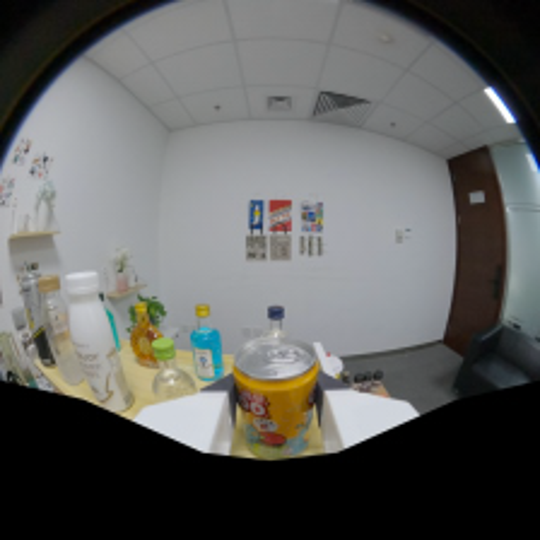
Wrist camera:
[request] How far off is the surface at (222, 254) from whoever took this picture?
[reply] That's 1929 millimeters.
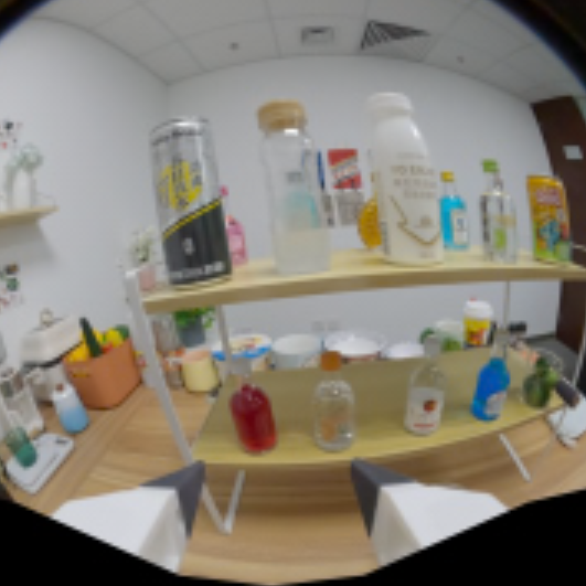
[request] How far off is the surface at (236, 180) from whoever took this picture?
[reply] That's 1917 millimeters.
